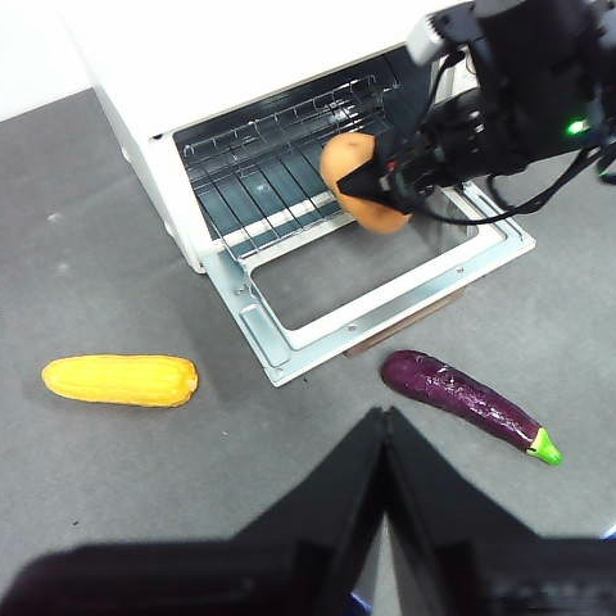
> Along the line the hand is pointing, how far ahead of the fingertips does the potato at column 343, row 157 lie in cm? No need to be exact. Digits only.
40
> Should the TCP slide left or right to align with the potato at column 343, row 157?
left
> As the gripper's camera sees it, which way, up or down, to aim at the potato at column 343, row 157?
up
